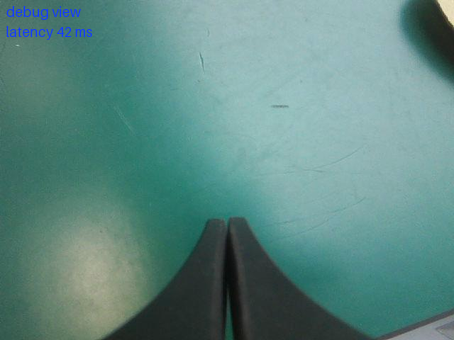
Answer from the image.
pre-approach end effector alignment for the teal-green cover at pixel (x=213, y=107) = 0.3 inches to the left, 1.1 inches up
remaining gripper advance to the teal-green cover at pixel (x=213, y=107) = 3.4 inches
